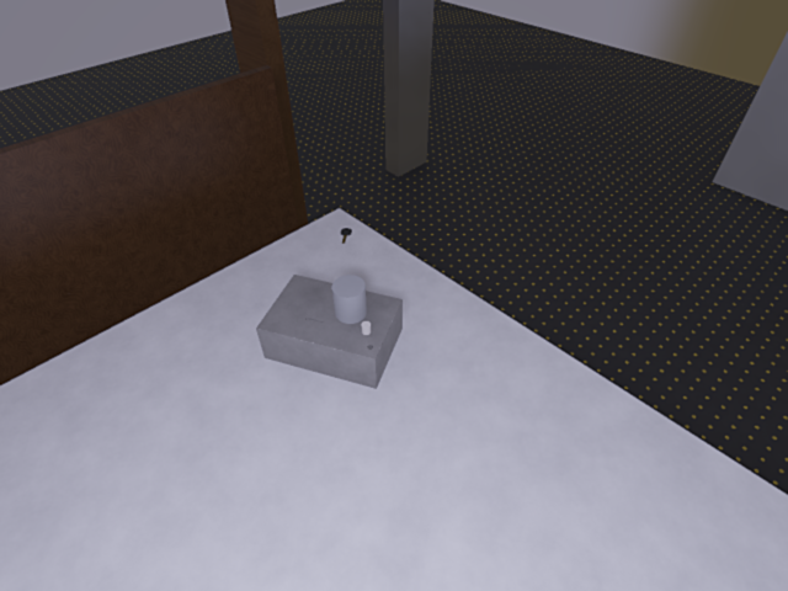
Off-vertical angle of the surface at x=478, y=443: 90 deg
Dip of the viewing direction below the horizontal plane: 44 deg
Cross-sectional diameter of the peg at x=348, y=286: 2 inches
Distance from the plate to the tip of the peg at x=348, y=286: 2 inches
